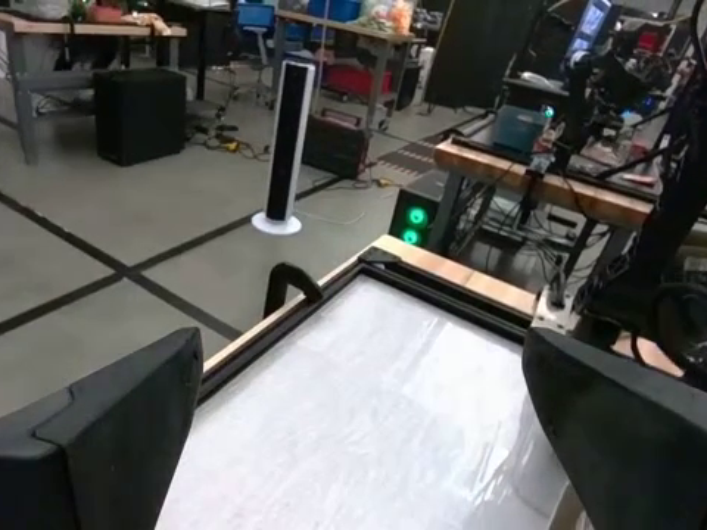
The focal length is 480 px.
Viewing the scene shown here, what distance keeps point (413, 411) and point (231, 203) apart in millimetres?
2723

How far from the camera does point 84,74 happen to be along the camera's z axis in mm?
3263

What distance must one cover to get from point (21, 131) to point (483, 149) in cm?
295.1

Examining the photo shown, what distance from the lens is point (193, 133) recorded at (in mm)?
4125

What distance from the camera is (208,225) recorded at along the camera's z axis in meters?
2.77

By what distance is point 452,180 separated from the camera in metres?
1.94

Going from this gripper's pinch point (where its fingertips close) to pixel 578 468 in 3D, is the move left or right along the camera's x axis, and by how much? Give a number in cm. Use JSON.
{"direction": "right", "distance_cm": 3.8}

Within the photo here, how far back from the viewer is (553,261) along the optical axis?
2.88m

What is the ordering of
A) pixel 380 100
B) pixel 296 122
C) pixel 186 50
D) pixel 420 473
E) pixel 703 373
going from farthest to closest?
pixel 380 100 → pixel 186 50 → pixel 296 122 → pixel 420 473 → pixel 703 373

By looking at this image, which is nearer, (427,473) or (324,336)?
(427,473)

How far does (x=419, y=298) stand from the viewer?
80.2 centimetres

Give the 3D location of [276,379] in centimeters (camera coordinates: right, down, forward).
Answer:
(-9.6, 14.0, 58.0)

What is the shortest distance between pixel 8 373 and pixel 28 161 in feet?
6.89

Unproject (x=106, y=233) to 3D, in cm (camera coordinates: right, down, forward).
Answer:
(-132.6, -17.0, 247.6)

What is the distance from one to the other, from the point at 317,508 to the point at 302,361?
204 millimetres

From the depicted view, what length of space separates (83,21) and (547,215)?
126.27 inches

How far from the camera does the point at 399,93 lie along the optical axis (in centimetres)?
576.5

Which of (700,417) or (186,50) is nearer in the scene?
(700,417)

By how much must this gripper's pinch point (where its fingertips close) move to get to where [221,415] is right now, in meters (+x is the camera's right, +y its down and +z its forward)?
(-0.149, 0.146, 0.405)

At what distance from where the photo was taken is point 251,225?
286.9cm

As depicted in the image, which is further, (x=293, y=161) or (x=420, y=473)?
(x=293, y=161)

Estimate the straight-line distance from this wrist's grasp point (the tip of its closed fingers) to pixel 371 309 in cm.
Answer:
64.1

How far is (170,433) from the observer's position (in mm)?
86

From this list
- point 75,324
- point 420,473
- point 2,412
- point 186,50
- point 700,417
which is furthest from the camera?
point 186,50

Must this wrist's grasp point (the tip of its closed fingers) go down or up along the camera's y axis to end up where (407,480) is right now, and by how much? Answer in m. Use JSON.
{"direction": "down", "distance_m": 0.202}

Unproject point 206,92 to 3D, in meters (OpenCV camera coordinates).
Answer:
(-1.602, -1.885, 5.111)

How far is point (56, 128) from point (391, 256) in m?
3.87
